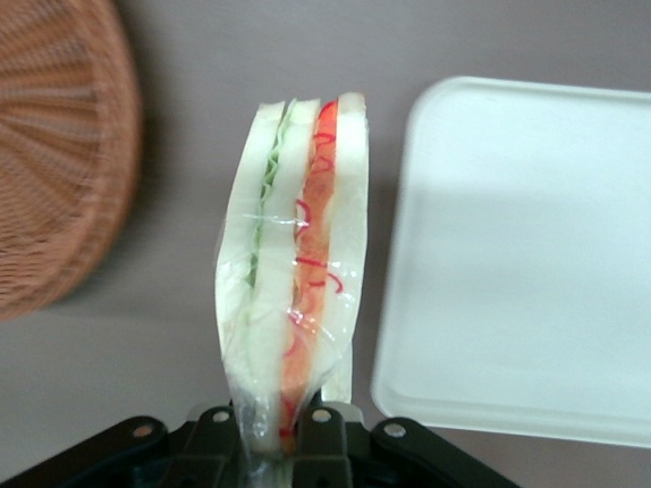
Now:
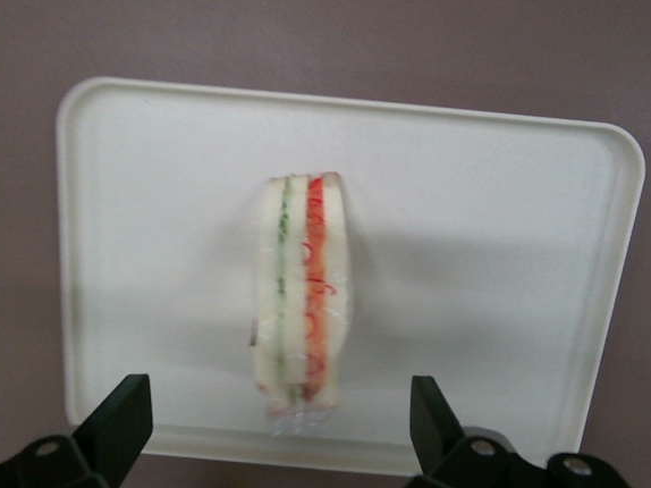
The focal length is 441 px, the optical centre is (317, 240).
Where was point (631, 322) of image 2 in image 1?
out of view
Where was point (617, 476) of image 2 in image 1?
on the gripper
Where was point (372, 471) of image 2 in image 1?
[641, 446]
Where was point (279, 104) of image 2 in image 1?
[625, 99]
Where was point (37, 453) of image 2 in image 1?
on the gripper
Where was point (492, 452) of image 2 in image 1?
on the gripper
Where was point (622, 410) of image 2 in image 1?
out of view
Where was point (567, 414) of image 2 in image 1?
out of view
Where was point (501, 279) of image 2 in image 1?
out of view
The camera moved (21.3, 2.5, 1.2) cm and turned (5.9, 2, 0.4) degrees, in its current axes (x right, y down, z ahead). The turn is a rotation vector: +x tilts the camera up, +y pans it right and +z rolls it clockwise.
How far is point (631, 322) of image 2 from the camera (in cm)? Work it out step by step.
In image 1: out of view, so can't triangulate
Depth ≈ 31.2 cm
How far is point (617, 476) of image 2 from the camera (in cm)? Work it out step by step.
In image 1: it moves with the camera, so can't triangulate
Depth ≈ 9.4 cm
